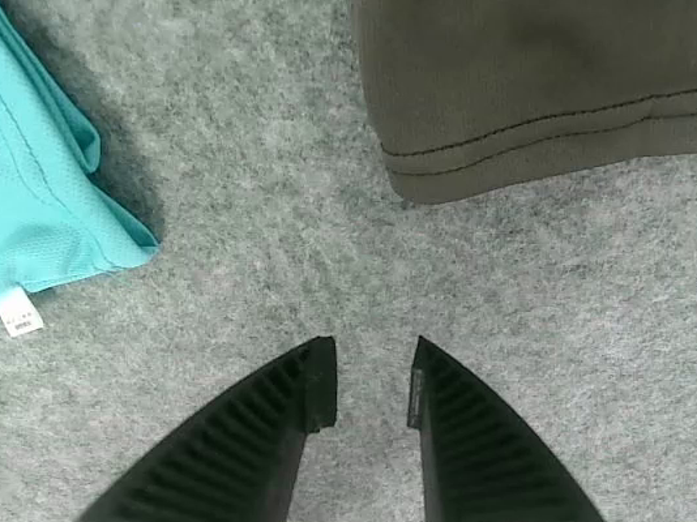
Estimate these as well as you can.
Q: Let me check the distance from the spot at pixel (662,300) to the dark shirt at (556,52). Report lengths in m. Number only.
A: 0.100
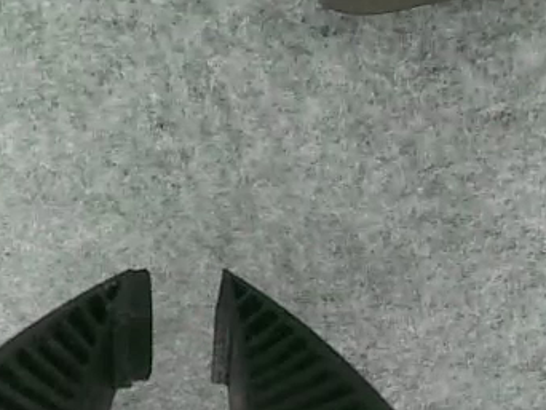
Q: Let me check the distance from the spot at pixel (369,281) to the spot at pixel (487,386). Report lengths in m. Number only.
A: 0.061
